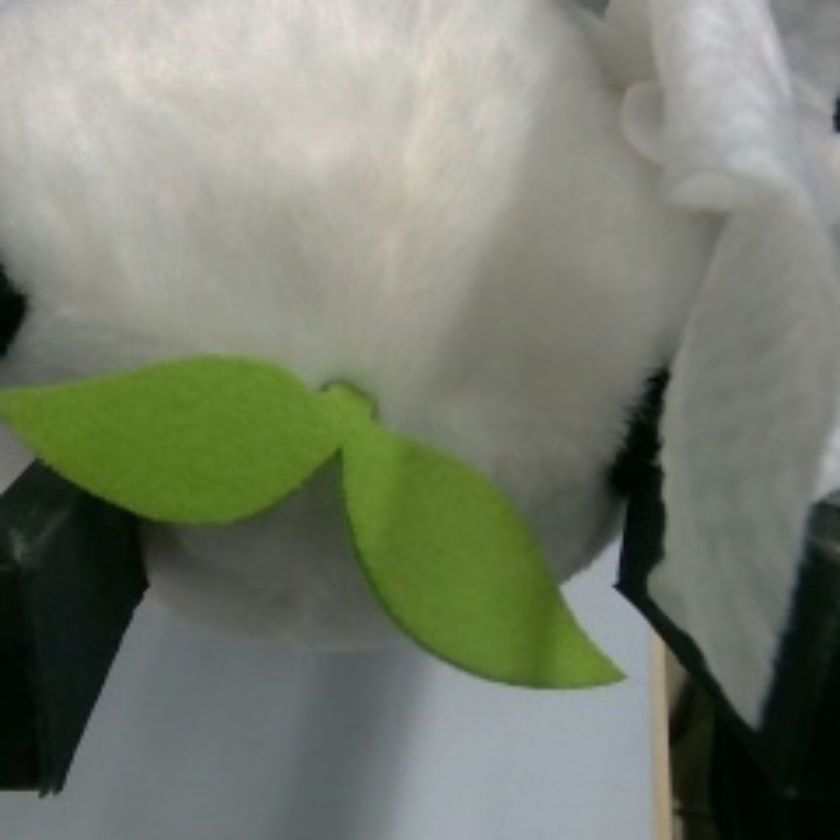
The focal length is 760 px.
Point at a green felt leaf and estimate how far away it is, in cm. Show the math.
Pixel: (190, 439)
Edges: (54, 466), (327, 420)
Size in the image = sqrt((327 - 54)**2 + (466 - 420)**2) = 277 px
Real size ~ 2.6 cm
Depth = focal length * real size / size in the image = 760 * 2.6 / 277 = 7.1 cm
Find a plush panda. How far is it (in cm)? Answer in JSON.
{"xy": [295, 253], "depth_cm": 8.4}
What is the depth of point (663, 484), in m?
0.076
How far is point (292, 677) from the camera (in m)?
0.199
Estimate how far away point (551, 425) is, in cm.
7.6
